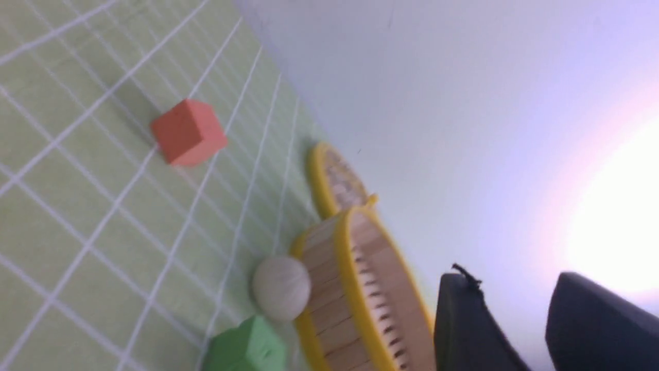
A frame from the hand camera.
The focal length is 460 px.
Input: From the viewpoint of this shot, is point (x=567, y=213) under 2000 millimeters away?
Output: yes
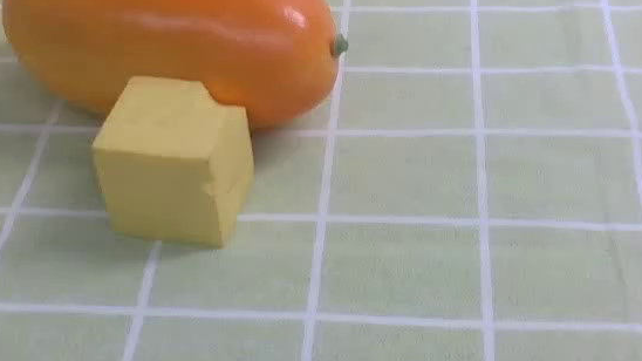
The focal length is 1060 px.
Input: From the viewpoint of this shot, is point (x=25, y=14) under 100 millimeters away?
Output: no
